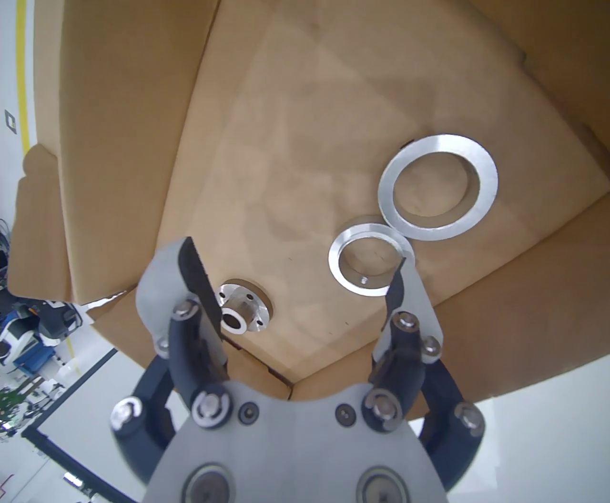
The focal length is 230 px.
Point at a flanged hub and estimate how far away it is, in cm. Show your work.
Location: (240, 310)
Edge pixels: (243, 286), (243, 333)
Span in pixels = 333 - 286 = 47 px
Actual span: about 4.0 cm
Depth = focal length * actual span / span in pixels = 230 * 4.0 / 47 = 19.6 cm
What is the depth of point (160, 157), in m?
0.148
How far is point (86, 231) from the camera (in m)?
0.145
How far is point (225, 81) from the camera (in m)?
0.122
